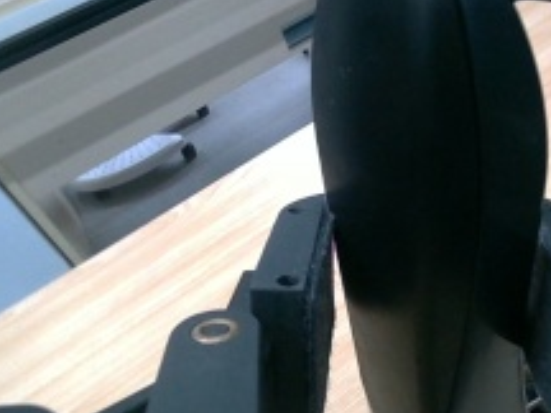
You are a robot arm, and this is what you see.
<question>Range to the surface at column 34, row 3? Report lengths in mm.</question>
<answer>1197 millimetres</answer>
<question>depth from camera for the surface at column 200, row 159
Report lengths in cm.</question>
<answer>200 centimetres</answer>
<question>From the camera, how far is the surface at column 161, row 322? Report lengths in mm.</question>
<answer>447 millimetres</answer>
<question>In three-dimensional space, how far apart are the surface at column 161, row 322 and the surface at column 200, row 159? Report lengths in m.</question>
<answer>1.59 metres</answer>
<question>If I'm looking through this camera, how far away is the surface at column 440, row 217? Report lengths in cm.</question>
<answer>7 centimetres</answer>
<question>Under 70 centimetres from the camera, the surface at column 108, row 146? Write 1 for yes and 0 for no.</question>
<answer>0</answer>
